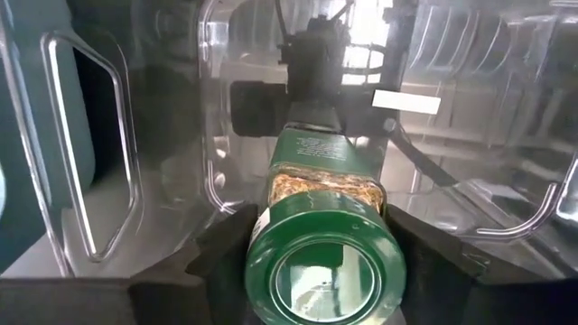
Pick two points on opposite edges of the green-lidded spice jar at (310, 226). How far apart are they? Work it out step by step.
Actual size ≈ 3.7 cm
Endpoints: (256, 226), (386, 226)
Size in pixels = 386 − 256 = 130 px
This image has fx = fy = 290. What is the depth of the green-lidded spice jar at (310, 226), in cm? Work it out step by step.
Distance from the camera = focal length × actual size ÷ size in pixels = 290 × 3.7 ÷ 130 = 8.3 cm
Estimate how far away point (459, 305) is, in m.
0.06
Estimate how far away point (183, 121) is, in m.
0.18
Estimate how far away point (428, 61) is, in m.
0.16
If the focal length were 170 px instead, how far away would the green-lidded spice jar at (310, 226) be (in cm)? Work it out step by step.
Distance from the camera = focal length × actual size ÷ size in pixels = 170 × 3.7 ÷ 130 = 4.8 cm
